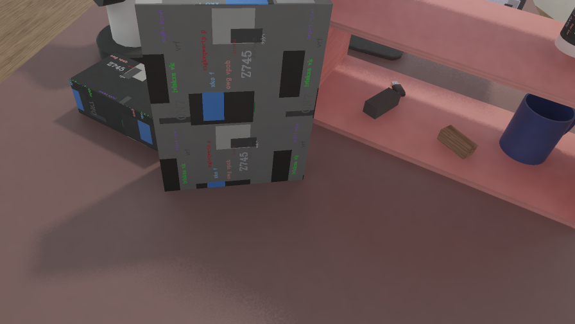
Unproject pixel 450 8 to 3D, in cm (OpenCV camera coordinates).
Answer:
(25.3, -23.8, 68.4)

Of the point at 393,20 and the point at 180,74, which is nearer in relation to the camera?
the point at 180,74

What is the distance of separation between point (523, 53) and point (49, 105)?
0.729 m

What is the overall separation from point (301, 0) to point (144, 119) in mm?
303

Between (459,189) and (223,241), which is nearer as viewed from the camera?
(223,241)

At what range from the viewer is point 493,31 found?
0.643 metres

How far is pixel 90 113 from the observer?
70.1 centimetres

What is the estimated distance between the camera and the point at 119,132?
692 mm

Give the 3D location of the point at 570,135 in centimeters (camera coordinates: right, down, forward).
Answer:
(50.1, -4.6, 77.7)

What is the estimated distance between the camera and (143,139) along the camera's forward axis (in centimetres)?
67.1

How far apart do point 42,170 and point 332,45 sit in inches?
19.92

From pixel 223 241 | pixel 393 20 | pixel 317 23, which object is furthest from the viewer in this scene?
pixel 393 20

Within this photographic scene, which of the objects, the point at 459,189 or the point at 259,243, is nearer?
the point at 259,243

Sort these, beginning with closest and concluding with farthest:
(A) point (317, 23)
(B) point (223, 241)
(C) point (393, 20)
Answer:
(A) point (317, 23), (B) point (223, 241), (C) point (393, 20)

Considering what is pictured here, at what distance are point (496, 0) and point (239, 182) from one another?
2.031 feet

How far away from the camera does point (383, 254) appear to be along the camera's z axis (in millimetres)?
576

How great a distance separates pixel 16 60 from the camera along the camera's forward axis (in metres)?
2.368

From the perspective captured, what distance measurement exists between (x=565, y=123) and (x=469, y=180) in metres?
0.159

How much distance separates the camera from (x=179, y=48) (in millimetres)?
466

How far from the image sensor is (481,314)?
528mm

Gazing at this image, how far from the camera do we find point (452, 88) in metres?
0.868

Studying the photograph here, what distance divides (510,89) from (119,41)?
0.764m

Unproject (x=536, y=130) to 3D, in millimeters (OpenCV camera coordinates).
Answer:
(380, -48, 669)
